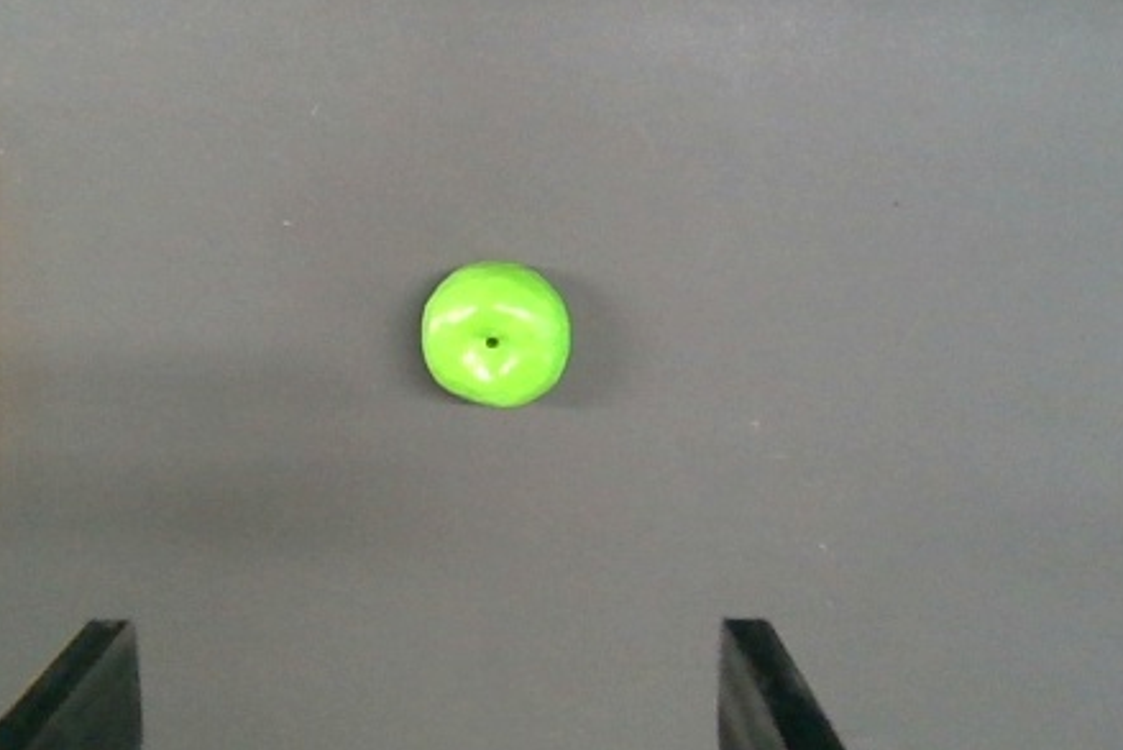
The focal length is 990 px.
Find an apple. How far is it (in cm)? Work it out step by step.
Pixel: (494, 321)
Endpoints: (423, 334), (569, 334)
Apparent span = 569 − 423 = 146 px
Real span ≈ 7.3 cm
Depth = focal length × real span ÷ apparent span = 990 × 7.3 ÷ 146 = 49.5 cm
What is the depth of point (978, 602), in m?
0.585
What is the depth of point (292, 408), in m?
0.575
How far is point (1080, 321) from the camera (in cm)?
55.2
